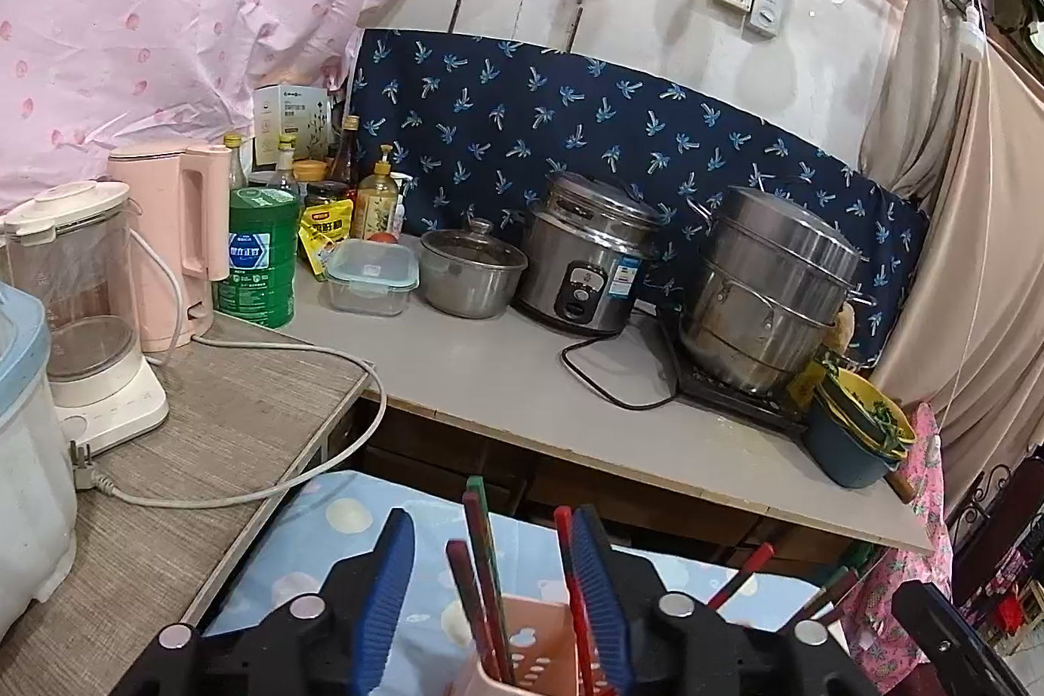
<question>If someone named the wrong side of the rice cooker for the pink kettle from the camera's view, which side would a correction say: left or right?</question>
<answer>left</answer>
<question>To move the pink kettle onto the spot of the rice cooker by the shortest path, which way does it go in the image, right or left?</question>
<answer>right</answer>
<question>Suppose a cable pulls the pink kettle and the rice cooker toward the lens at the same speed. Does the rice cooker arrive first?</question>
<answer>no</answer>
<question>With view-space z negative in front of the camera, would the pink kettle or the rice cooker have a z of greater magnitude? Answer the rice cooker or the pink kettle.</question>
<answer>the rice cooker</answer>
